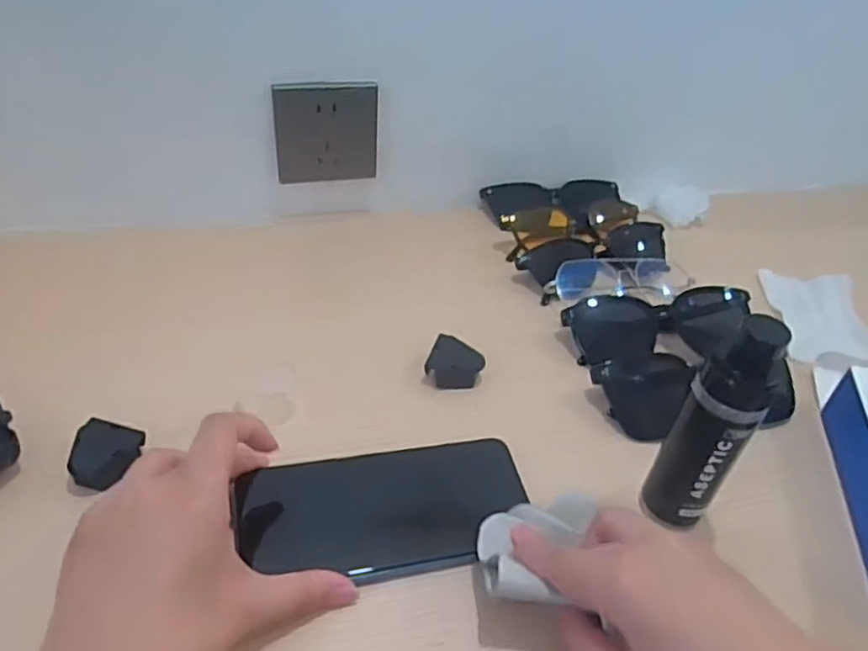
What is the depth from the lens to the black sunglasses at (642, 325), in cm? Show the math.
Opposite edges: (563, 324), (749, 308)
Actual span across the view ≈ 14.1 cm
Span in the image = √((749 − 563)² + (324 − 308)²) = 187 px
Focal length ≈ 670 px
Depth = focal length × actual span ÷ span in the image = 670 × 14.1 ÷ 187 = 50.5 cm
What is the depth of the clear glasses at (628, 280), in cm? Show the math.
Opposite edges: (544, 287), (693, 283)
Actual span across the view ≈ 12.3 cm
Span in the image = √((693 − 544)² + (287 − 283)²) = 149 px
Depth = focal length × actual span ÷ span in the image = 670 × 12.3 ÷ 149 = 55.3 cm
